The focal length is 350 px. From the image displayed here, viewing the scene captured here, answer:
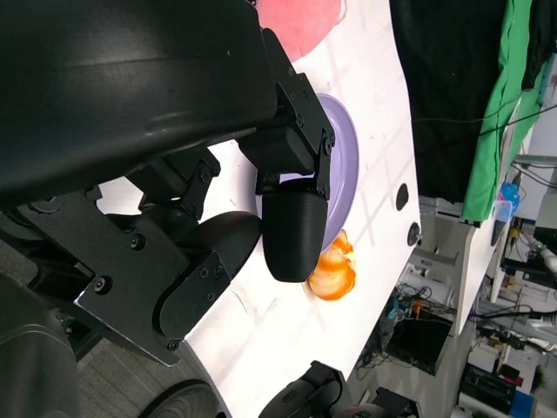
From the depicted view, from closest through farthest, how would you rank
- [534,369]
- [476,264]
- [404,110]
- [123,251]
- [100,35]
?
1. [100,35]
2. [123,251]
3. [404,110]
4. [476,264]
5. [534,369]

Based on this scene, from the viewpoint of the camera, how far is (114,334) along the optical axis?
84 mm

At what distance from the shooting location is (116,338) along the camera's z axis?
0.085 metres

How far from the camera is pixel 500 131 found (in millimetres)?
886

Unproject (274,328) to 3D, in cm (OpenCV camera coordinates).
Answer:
(-1.1, 15.7, 45.1)

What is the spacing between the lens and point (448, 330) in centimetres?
257.8

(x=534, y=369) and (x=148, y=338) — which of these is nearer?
(x=148, y=338)

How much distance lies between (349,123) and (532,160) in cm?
145.6

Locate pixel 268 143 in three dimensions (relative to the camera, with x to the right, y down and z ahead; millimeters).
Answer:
(-5, -23, 120)

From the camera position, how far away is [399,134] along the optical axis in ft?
2.101

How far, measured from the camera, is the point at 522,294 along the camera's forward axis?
13.753ft

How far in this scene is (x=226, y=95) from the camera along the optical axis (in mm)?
78

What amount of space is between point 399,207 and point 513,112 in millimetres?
537

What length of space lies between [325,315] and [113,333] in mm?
506

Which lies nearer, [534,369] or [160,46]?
[160,46]

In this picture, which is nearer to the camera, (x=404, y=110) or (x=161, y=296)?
(x=161, y=296)

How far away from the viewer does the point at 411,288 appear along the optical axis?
105.20 inches

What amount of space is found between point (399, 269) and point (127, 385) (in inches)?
35.07

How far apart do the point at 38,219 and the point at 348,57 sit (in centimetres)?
46.2

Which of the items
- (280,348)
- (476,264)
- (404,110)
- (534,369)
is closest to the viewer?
(280,348)

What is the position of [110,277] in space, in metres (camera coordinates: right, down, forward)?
(-0.042, 0.016, 0.083)

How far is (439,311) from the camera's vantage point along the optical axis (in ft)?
8.349

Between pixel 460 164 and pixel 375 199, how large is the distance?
471 mm
